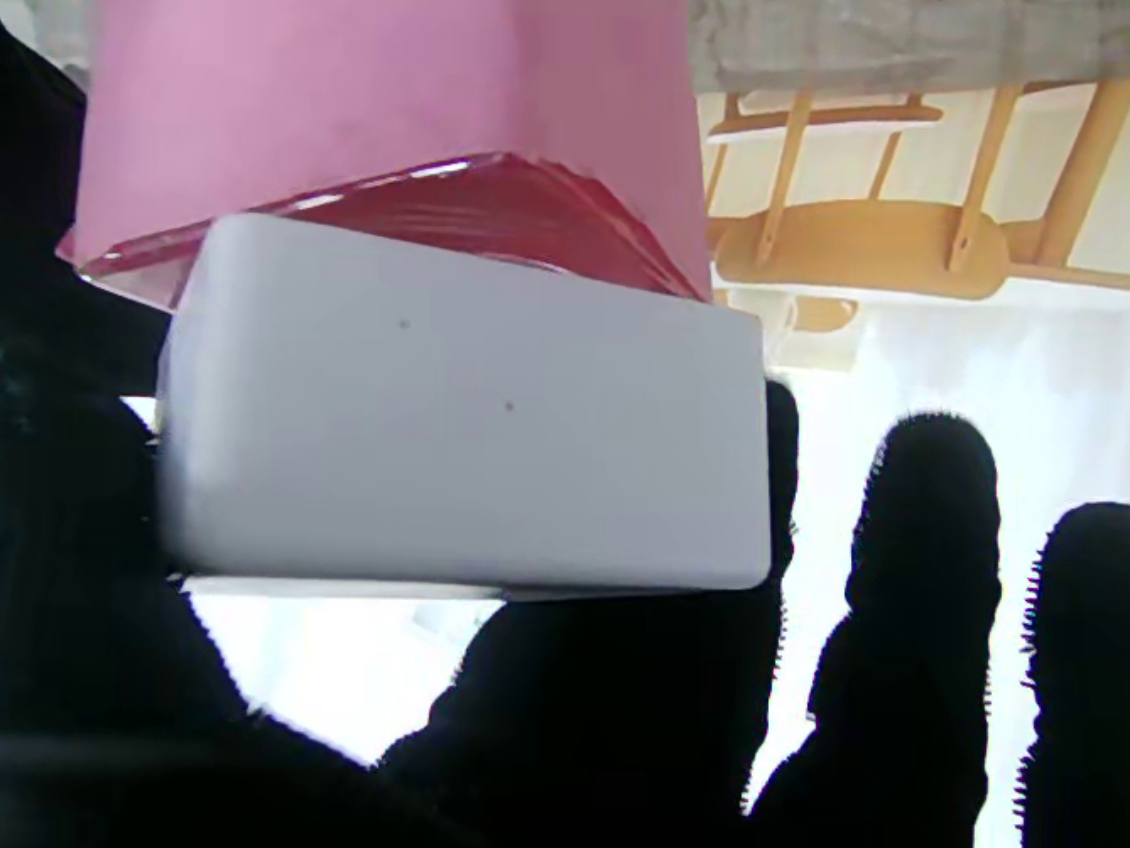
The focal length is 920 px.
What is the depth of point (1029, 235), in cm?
46.7
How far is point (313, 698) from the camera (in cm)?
65.6
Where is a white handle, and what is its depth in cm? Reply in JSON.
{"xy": [460, 409], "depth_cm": 8.2}
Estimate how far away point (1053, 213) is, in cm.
46.4
